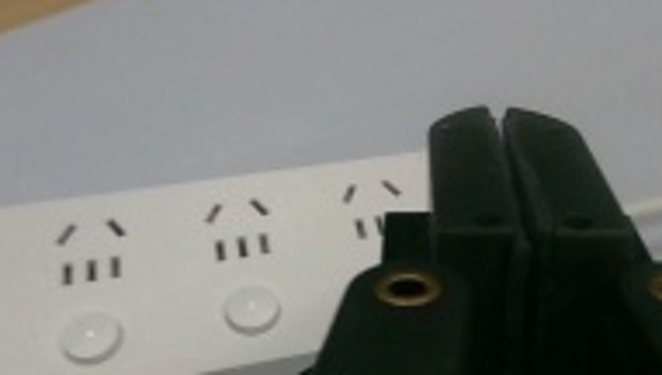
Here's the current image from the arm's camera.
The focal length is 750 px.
Q: Please tell me the depth of the spot at pixel (393, 98) as seen from the camera. (Unit: metres) Leave out the unit.
A: 0.321
Q: Check which of the spot at pixel (625, 241) and the spot at pixel (223, 95) is farther from the camera.
A: spot at pixel (223, 95)
Q: the camera and the spot at pixel (261, 60) more than 0.1 m apart?
A: yep
Q: Q: distance between the spot at pixel (261, 60) and the spot at pixel (625, 241)? (Unit: metres) Leave out the unit.
A: 0.269
